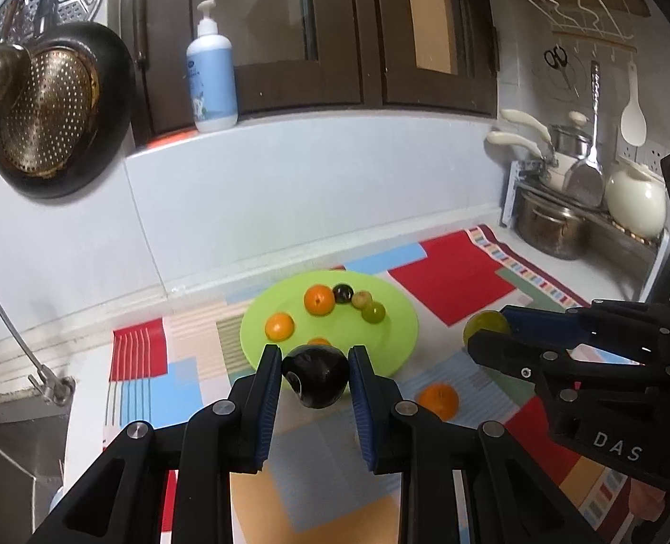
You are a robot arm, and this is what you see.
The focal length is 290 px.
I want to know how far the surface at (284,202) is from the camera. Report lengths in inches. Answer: 16 inches
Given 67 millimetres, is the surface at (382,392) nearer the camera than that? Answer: no
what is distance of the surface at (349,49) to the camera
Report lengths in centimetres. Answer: 38 centimetres
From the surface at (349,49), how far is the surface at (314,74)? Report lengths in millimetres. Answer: 80 millimetres
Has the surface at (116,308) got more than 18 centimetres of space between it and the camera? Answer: yes
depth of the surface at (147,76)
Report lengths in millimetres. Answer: 271 millimetres
